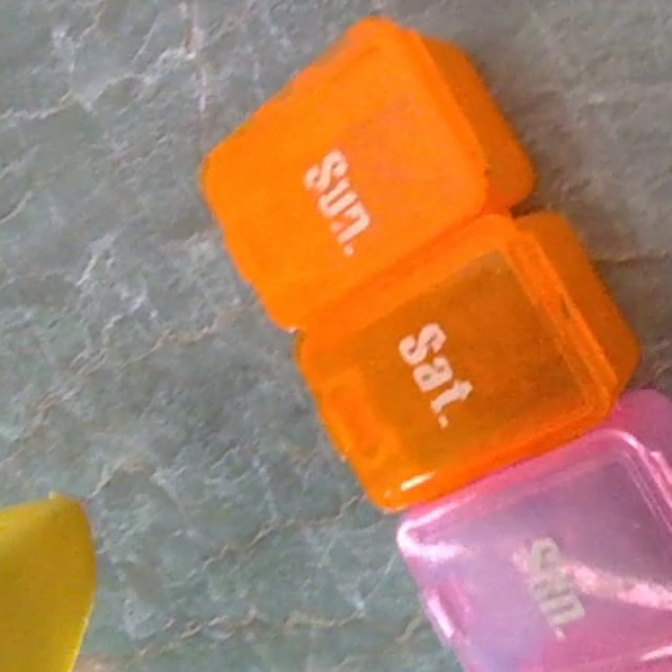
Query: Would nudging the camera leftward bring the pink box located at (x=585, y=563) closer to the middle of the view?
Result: no
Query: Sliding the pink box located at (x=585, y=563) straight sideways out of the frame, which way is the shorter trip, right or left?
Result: right
